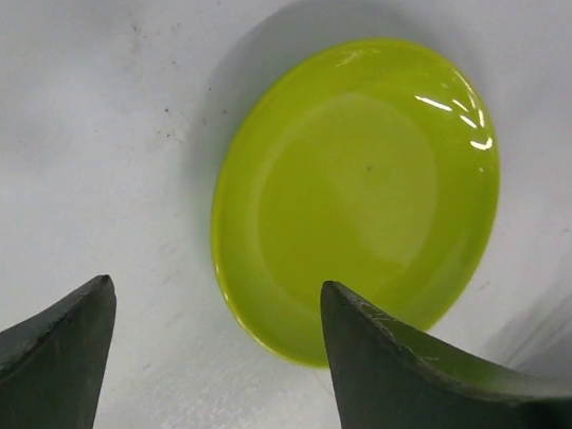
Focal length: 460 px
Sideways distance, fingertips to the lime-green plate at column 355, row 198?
right by 6.6cm
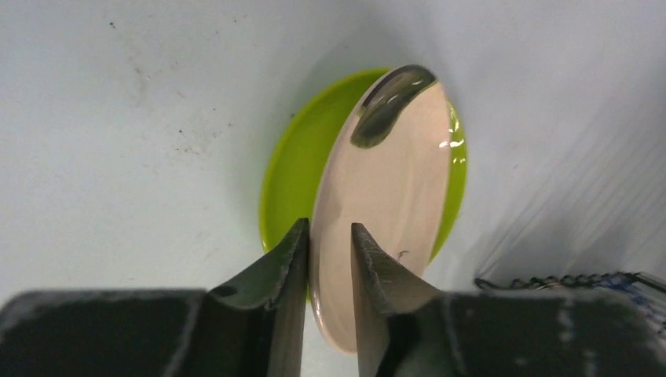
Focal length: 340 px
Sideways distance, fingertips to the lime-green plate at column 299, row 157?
left by 1.8cm
